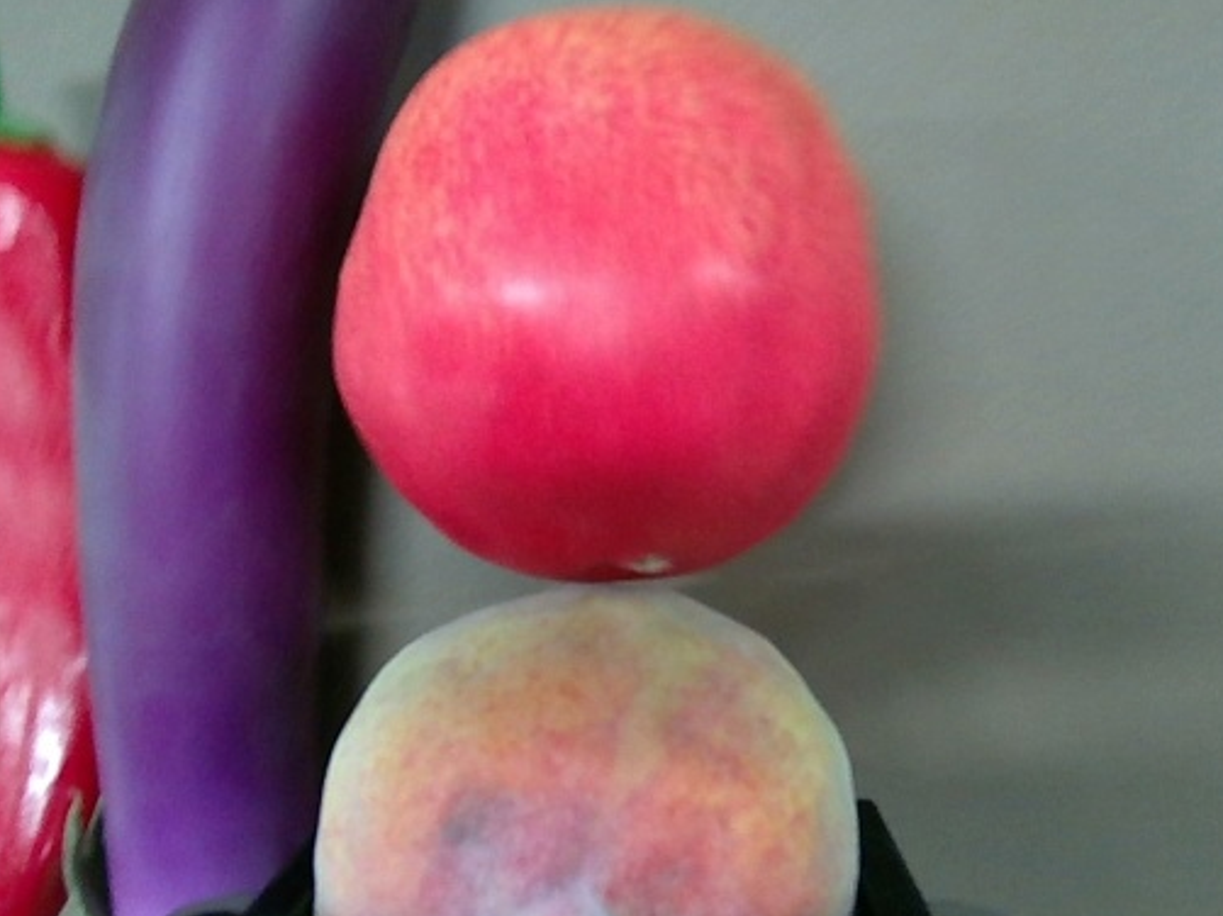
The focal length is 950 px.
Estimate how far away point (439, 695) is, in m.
0.112
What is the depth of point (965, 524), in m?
0.182
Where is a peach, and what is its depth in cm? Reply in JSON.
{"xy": [588, 766], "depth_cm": 10.6}
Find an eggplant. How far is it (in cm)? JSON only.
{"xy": [269, 23], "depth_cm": 14.1}
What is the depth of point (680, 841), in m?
0.103
